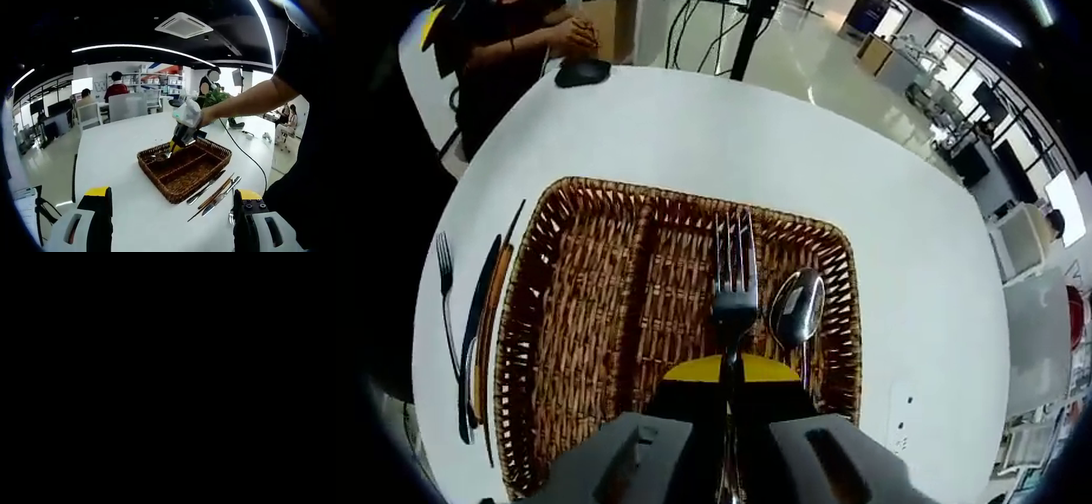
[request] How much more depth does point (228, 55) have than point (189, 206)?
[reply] 3.10 meters
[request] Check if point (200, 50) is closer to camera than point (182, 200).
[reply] No
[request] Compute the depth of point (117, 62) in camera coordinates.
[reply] 3.96 meters
